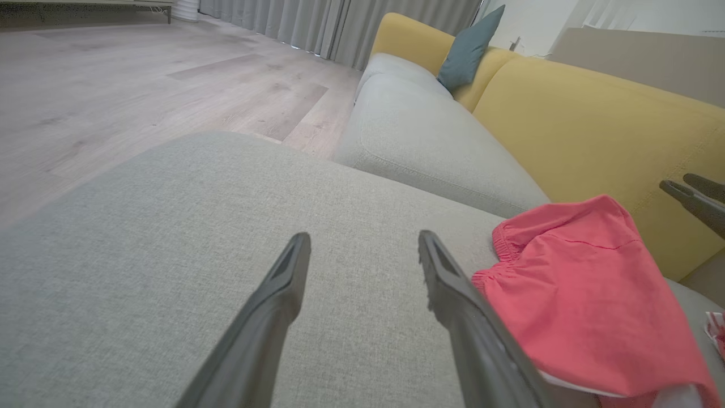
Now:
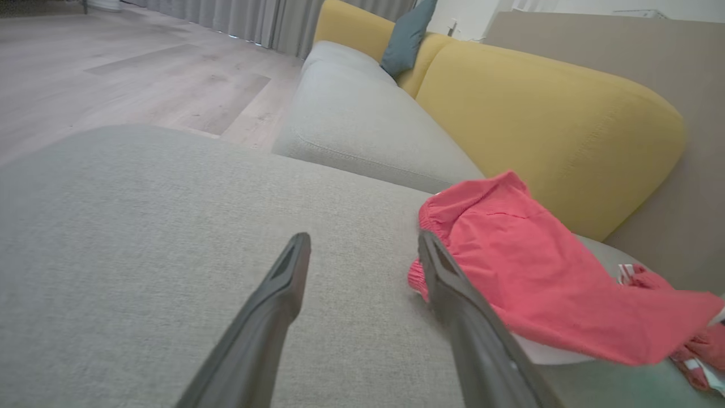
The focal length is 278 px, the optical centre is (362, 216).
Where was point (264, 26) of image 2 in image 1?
[324, 38]
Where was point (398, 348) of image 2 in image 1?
hidden
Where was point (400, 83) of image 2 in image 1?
[456, 97]
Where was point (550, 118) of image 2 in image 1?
[629, 144]
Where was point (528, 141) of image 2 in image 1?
[602, 167]
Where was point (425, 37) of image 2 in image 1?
[487, 52]
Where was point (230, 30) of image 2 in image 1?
[292, 41]
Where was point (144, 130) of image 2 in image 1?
[238, 138]
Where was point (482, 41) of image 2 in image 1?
[548, 57]
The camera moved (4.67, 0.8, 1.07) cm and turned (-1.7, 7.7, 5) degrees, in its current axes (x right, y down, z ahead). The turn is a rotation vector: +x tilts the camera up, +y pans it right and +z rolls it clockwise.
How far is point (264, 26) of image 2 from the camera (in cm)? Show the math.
In image 1: (324, 38)
Lens distortion: small
With the camera's turn undone = (324, 38) rotated by (1.7, -7.7, -5) degrees = (267, 26)
Shift in x = 267 - 264 = 3 px, too small to triangulate
Depth by eye: about 304.7 cm
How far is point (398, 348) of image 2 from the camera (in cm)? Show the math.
In image 1: hidden, so can't triangulate
Depth by eye: about 20.6 cm
